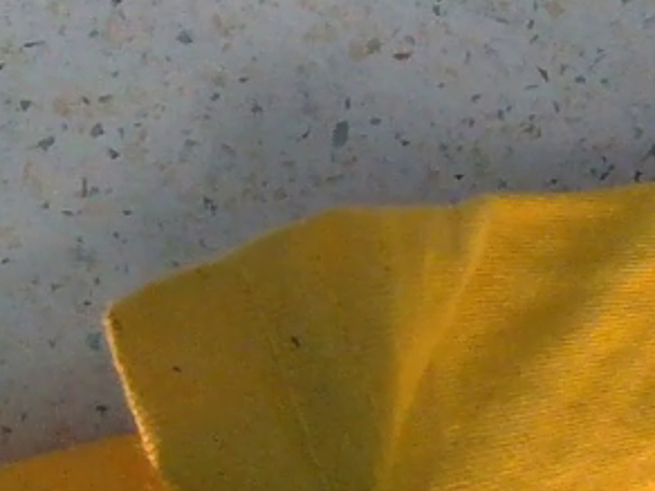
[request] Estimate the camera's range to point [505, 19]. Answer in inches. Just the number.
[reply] 7.3
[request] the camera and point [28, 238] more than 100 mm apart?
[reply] Yep
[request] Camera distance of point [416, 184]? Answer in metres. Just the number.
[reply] 0.190
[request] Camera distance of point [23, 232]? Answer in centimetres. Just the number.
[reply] 18.5
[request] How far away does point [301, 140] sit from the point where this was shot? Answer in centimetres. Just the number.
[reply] 18.6
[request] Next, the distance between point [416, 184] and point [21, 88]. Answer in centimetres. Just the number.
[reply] 8.5
